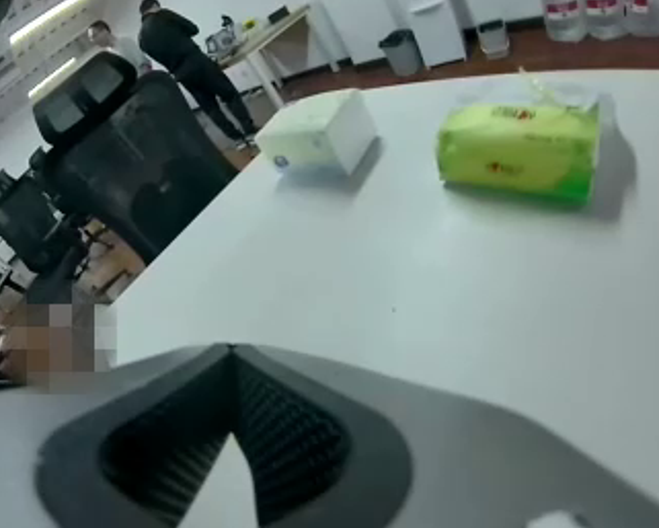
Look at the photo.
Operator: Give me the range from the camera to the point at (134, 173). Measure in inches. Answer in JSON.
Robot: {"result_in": 31.9}
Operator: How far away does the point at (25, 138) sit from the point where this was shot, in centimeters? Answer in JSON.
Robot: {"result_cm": 281.6}
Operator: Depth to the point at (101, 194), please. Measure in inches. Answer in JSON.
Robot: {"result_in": 30.1}
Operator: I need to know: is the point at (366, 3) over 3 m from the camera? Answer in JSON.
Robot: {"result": false}
